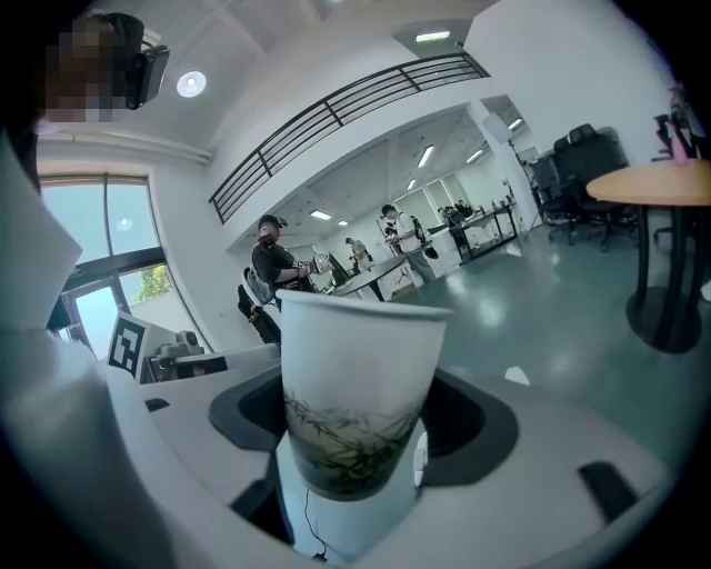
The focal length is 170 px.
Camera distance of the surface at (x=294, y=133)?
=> approximately 2.29 m
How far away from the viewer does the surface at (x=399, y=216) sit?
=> approximately 2.63 m
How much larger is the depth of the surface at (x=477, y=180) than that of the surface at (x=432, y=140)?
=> approximately 2.16 m
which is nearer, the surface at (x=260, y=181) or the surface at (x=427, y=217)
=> the surface at (x=260, y=181)
